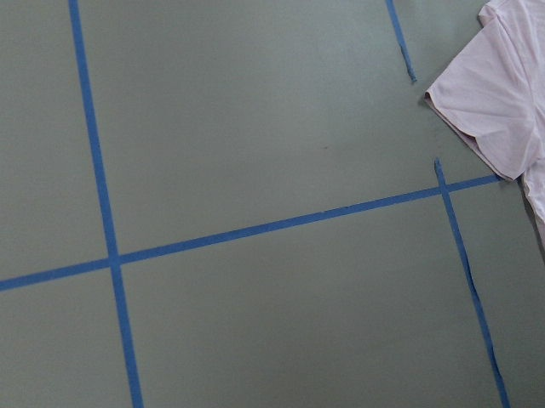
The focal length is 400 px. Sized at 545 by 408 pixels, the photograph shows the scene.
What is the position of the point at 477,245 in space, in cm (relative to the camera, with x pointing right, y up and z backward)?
(26.0, -5.0, -50.3)

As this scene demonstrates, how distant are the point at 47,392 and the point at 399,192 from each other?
0.438m

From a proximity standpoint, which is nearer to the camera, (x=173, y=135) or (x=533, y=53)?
(x=173, y=135)

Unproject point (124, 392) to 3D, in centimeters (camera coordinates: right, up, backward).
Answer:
(-14.7, -18.4, -39.1)

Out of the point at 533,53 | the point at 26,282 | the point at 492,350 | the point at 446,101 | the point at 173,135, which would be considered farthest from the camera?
the point at 533,53

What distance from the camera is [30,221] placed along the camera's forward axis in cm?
40.1

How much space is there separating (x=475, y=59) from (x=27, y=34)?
569mm

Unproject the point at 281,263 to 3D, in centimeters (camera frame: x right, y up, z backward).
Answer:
(1.0, -6.5, -44.7)

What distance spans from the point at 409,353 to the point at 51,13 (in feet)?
1.846

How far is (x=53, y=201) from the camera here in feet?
1.340

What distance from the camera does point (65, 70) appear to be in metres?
0.435

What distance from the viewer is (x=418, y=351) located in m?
0.461

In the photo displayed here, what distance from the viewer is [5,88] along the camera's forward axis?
41.8 centimetres

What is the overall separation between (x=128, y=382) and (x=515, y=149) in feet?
1.831

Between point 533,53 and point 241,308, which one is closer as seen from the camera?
point 241,308

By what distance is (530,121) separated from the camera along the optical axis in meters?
0.554

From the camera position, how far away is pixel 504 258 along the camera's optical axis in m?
0.508

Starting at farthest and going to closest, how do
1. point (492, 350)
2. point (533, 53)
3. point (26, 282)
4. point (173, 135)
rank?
point (533, 53)
point (492, 350)
point (173, 135)
point (26, 282)

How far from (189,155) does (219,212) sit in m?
0.072

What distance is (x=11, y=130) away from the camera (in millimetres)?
412

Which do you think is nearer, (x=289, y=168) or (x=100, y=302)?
(x=100, y=302)

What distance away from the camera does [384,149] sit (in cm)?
50.0
